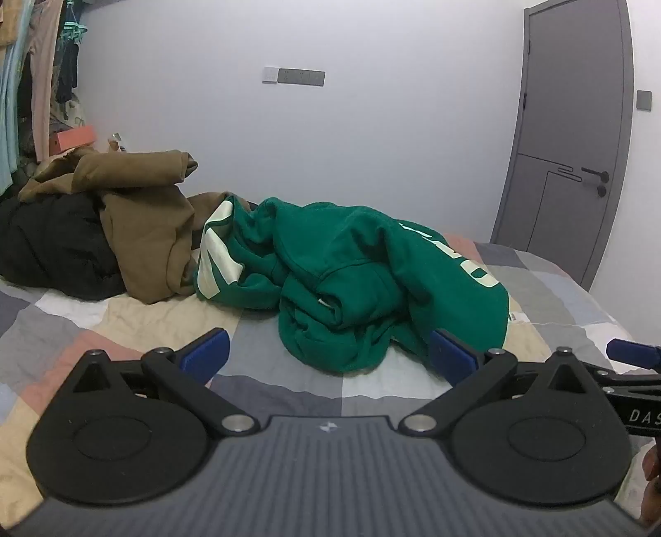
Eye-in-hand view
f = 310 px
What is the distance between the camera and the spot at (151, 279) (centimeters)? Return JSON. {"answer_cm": 44.9}
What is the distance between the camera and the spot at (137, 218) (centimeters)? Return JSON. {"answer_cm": 49.3}
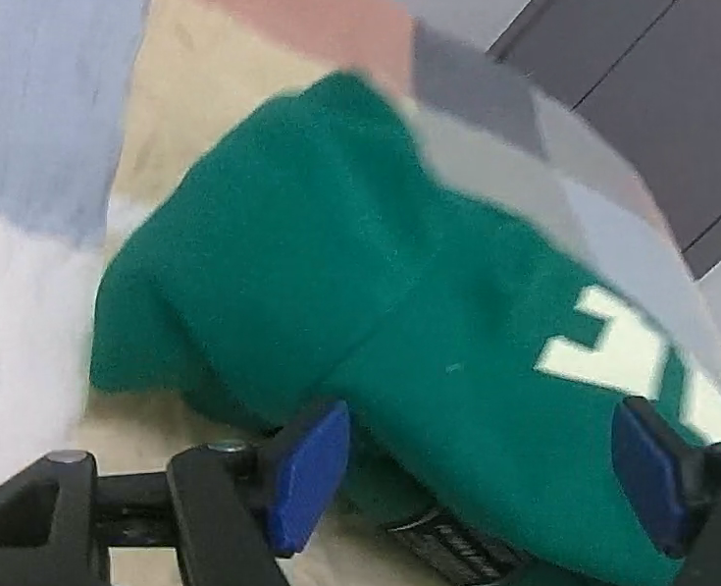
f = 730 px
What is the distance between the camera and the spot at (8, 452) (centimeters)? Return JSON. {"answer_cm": 25.1}
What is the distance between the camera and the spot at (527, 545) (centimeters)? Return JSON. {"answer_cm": 26.9}
